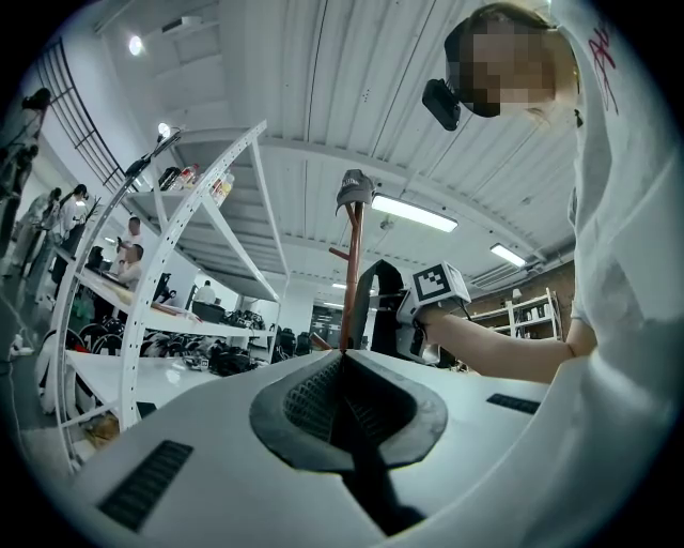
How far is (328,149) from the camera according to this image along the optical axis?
147.7cm

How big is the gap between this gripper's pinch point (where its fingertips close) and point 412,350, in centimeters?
19.0

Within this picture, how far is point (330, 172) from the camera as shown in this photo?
6.038 ft

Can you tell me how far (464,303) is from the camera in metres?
0.22

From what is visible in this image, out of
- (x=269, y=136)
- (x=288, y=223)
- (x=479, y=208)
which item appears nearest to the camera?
(x=269, y=136)

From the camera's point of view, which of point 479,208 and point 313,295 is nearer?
point 479,208

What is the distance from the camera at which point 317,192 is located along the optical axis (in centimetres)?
214.5

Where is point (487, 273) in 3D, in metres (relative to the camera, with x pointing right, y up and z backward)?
(3.773, -0.025, -3.307)

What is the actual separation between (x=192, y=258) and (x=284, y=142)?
1.45m

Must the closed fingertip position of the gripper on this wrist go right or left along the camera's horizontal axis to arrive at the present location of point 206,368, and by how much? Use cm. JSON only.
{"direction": "left", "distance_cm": 97.0}

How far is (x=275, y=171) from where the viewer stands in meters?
1.86

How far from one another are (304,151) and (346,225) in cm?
148.8

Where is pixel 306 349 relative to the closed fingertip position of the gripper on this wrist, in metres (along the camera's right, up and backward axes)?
(-1.233, -2.665, -5.206)

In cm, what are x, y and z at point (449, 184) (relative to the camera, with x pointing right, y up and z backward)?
(138.3, 112.2, -168.4)

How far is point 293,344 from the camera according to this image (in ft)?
17.16

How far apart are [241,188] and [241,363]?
1.35 metres

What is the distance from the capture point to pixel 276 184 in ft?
6.78

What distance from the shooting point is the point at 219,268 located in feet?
3.71

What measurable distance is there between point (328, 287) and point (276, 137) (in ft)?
14.84

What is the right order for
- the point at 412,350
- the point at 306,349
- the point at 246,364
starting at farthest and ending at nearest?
the point at 306,349 → the point at 246,364 → the point at 412,350

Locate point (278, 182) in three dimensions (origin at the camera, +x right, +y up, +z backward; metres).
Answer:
(-0.883, 1.273, -2.029)

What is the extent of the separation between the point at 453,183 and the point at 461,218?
2.361 ft

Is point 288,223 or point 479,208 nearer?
point 479,208

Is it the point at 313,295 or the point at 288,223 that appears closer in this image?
the point at 288,223

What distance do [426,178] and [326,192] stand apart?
1331 mm

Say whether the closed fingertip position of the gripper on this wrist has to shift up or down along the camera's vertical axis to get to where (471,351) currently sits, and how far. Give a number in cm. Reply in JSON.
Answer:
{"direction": "down", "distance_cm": 6.4}

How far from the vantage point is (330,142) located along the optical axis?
1475mm
